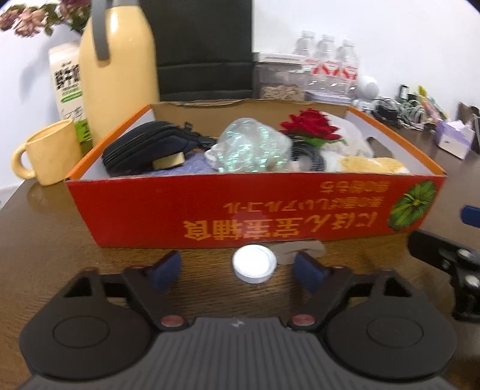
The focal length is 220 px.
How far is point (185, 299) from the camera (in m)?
0.138
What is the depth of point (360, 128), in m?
0.290
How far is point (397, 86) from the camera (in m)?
0.561
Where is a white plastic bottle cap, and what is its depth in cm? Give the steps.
Position in the image: (254, 263)
Edge pixels: (232, 264), (276, 264)
Apparent size = 276 - 232 = 44 px
Real size: about 3.1 cm
Distance = focal length * real size / apparent size = 220 * 3.1 / 44 = 15.5 cm
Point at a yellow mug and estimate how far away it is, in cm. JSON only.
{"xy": [52, 149], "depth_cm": 23.5}
